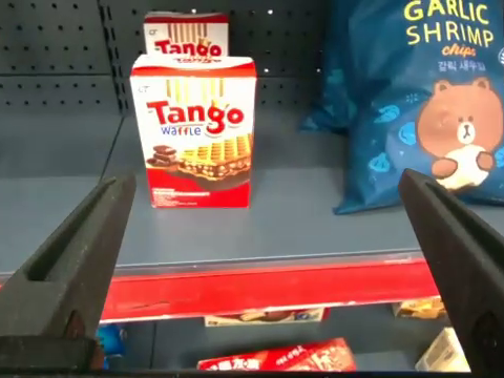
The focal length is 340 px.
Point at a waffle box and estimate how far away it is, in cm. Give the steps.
Position in the image: (180, 33)
Edge pixels: (143, 32), (227, 35)
Size in the image = √((227 - 143)² + (35 - 32)²) = 84 px
Actual size ≈ 9.6 cm
Distance from the camera = focal length × actual size / size in the image = 340 × 9.6 / 84 = 38.9 cm
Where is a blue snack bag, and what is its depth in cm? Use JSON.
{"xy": [432, 126], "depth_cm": 28.1}
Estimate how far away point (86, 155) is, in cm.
40.7
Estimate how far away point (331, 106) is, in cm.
41.0
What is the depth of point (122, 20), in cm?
42.4
